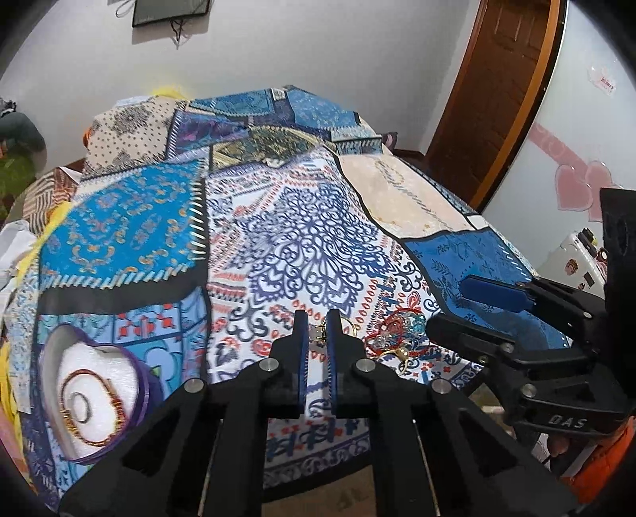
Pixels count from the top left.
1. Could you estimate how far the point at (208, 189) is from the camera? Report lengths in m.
approximately 0.252 meters
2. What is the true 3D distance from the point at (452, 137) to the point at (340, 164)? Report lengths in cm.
approximately 194.1 centimeters
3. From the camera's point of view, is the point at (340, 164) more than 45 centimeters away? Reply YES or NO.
NO
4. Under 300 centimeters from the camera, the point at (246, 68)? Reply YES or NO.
YES
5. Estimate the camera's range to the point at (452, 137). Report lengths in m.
approximately 1.632 meters
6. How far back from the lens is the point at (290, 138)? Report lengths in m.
approximately 0.442 meters
